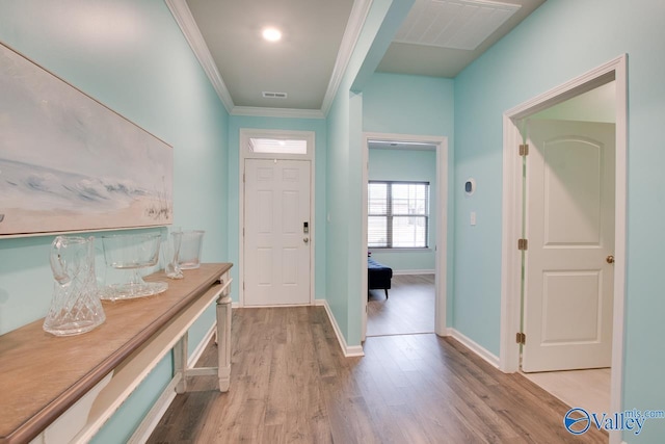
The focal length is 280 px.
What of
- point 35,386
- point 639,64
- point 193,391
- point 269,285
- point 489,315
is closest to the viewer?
point 35,386

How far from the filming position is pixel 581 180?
220 cm

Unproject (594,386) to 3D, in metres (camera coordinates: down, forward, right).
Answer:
(1.19, 2.05, 1.91)

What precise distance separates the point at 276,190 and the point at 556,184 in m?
3.01

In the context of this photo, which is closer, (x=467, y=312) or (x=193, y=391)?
(x=193, y=391)

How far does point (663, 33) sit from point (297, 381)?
284cm

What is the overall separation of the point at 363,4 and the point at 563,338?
9.54ft

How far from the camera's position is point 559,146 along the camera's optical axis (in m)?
2.20

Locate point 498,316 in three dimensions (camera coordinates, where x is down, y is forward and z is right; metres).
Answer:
(0.78, 2.32, 1.37)

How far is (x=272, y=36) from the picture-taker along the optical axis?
229 cm

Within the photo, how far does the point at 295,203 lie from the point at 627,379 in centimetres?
334

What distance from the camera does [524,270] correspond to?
2.22 meters

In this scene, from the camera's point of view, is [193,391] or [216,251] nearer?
[193,391]

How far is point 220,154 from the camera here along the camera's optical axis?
11.0ft

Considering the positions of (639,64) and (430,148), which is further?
(430,148)

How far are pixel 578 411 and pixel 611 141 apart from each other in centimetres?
197

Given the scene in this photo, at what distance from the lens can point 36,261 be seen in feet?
2.97

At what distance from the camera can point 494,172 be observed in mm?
2385

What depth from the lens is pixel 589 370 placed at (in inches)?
88.6

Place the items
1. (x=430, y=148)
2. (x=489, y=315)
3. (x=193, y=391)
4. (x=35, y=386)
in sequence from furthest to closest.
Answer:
1. (x=430, y=148)
2. (x=489, y=315)
3. (x=193, y=391)
4. (x=35, y=386)

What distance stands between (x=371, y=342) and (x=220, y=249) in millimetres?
2001

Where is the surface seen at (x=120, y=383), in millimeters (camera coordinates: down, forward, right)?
(437, 763, -576)

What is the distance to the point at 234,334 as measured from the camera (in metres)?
2.94
